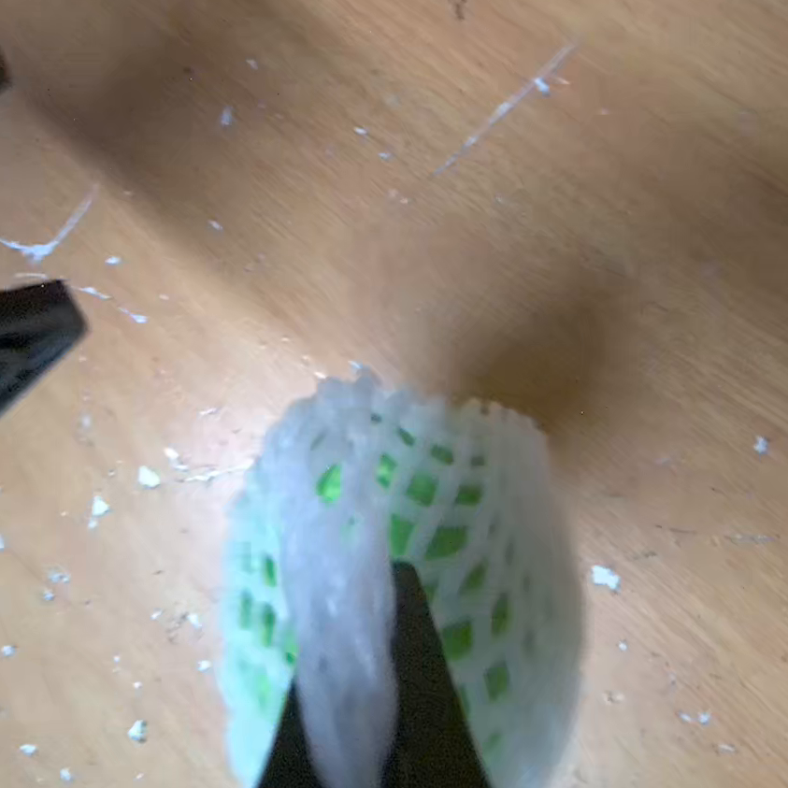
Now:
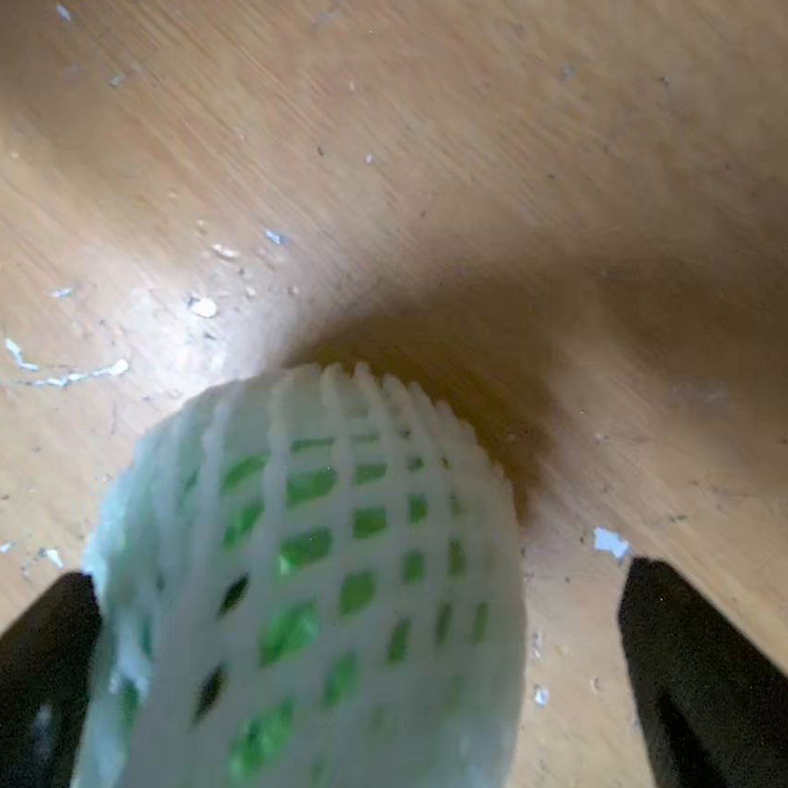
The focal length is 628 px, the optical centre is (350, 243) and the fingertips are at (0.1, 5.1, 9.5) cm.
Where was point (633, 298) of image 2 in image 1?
[599, 394]
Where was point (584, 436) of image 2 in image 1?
[578, 495]
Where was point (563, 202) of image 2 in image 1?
[545, 331]
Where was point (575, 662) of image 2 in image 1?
[592, 679]
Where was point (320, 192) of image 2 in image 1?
[385, 332]
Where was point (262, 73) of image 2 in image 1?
[344, 258]
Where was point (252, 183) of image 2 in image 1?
[339, 329]
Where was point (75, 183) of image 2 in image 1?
[219, 334]
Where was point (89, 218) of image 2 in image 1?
[228, 357]
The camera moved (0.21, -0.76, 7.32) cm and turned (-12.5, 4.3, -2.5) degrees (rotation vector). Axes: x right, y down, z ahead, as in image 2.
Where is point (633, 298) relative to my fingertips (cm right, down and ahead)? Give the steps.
Match in image 1: (599, 394)
Lens distortion: small
With the camera's turn undone = (599, 394) rotated by (12.5, -4.3, 2.5) degrees = (536, 261)
Disparity in x = 536 - 633 = -97 px
Pixels from centre = 536 - 350 = 186 px
Depth = (focal length * move right - pixels from centre * move ahead) / disparity = (628 * 0.21 - 186 * 7.32) / (-97) = (131.88 - 1361.52) / (-97) = -1229.64 / (-97) = 12.7 cm
Right of the camera = (x - centre x) * depth / focal length = (633 - 350) * 12.7 / 628 = 5.7 cm
Down from the camera = (y - centre y) * depth / focal length = (298 - 243) * 12.7 / 628 = 1.1 cm
From the fingertips = (right, down, depth) - fingertips = (5.7, 1.1, 12.7) - (0.1, 5.1, 9.5) = (5.6, -4.0, 3.2) cm
Would closing now pinch that exact spot? no
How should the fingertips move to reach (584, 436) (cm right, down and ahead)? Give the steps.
Match in image 1: (578, 495)
Lens distortion: small, but non-square pixels can throw off triangulation
Depth by eye ≈ 13.3 cm
Right of the camera ≈ 4.9 cm
Down from the camera ≈ 3.8 cm
From the fingertips = (right, down, depth) - fingertips = (4.9, 3.8, 13.3) - (0.1, 5.1, 9.5) = (4.8, -1.3, 3.8) cm
Would closing now pinch that exact spot? no
